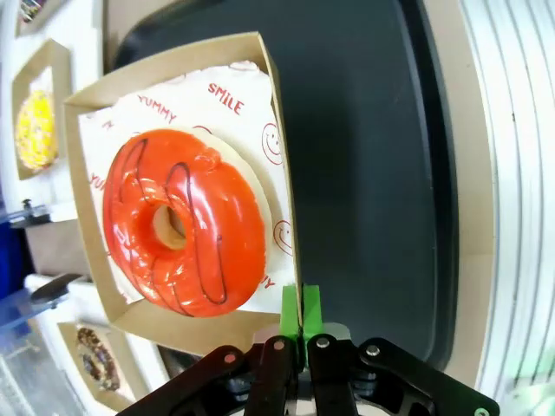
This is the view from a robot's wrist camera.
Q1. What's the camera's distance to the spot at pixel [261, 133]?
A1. 13.7 cm

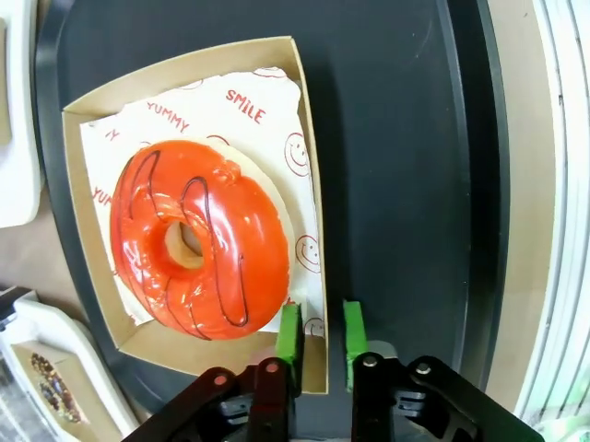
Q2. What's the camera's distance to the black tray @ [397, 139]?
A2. 13.1 cm

